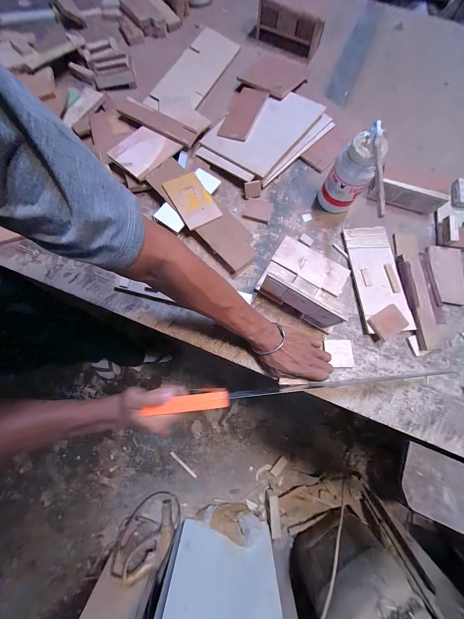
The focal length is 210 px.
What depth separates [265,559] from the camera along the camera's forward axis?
0.807 m

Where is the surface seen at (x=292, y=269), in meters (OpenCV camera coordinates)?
(0.128, -0.085, 0.449)

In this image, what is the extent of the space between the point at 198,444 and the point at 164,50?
144.2cm

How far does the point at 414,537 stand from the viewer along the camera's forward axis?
0.890 metres

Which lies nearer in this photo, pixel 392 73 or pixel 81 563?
pixel 392 73

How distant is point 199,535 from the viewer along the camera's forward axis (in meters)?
0.913

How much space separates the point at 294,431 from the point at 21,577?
1.319 meters

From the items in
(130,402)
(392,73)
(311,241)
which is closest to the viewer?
(130,402)

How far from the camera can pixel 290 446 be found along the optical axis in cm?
105.5

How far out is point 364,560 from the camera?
2.323ft

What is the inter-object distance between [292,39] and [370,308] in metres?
0.822

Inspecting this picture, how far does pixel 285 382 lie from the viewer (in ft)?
1.314

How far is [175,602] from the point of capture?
0.745m

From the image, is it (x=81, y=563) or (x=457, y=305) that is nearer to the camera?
(x=457, y=305)

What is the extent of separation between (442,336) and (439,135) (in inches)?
24.28

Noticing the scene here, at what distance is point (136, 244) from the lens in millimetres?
202

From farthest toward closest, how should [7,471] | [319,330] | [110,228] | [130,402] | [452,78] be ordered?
[7,471]
[452,78]
[319,330]
[130,402]
[110,228]

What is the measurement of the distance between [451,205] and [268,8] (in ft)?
2.224

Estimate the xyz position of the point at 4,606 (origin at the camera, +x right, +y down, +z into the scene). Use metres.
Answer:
(-0.927, 1.210, 0.862)

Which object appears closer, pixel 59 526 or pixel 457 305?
pixel 457 305

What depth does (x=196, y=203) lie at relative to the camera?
0.457m

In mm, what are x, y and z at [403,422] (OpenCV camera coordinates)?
(319, 210, 394)

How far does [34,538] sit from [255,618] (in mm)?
988
